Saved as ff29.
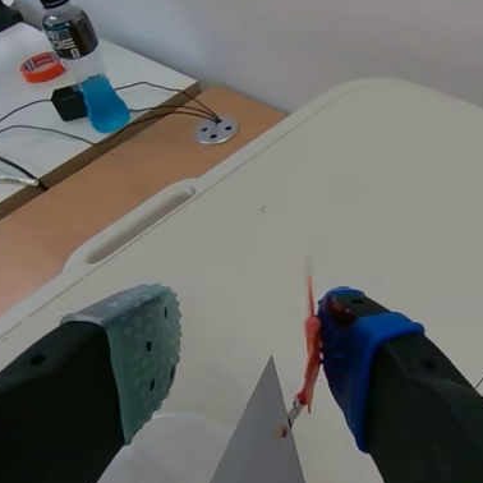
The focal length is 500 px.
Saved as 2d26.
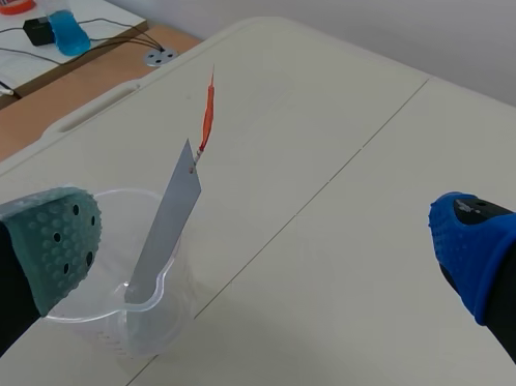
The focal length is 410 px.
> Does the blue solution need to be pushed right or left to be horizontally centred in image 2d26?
Right.
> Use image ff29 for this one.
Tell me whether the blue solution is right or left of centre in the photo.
Left.
